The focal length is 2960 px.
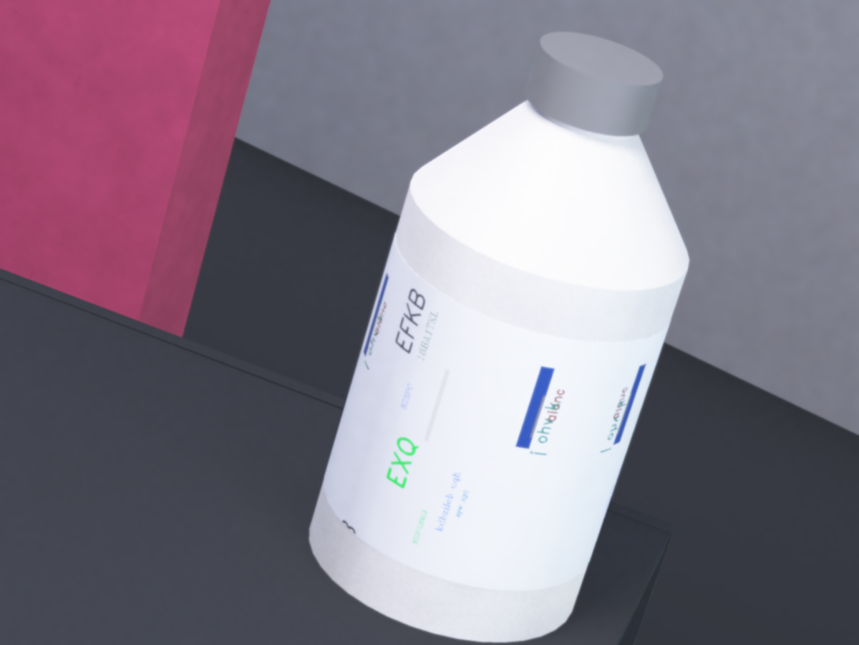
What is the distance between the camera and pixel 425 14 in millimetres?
4233

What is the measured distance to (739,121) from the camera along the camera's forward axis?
4.043 metres

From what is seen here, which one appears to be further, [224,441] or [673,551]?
[673,551]

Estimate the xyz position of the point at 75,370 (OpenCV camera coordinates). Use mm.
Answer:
(-94, 13, 788)

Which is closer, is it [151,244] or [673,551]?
[151,244]

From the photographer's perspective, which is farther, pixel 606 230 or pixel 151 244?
pixel 151 244

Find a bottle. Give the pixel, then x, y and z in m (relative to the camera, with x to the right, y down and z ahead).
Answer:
[507, 358], at (0.018, 0.008, 0.684)

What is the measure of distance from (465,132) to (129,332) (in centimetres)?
344.7

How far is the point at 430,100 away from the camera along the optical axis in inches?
167.89

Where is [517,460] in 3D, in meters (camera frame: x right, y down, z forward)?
(0.021, 0.032, 0.695)

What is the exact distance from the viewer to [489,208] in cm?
68.2

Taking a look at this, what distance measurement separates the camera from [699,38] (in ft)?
13.256

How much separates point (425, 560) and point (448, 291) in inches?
2.67

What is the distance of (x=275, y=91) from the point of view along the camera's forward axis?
438.5 centimetres

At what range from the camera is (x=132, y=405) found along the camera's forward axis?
2.553 ft

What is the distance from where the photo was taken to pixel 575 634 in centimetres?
73.3

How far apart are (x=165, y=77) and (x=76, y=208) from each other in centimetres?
12.1

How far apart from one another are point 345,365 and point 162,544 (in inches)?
122.68
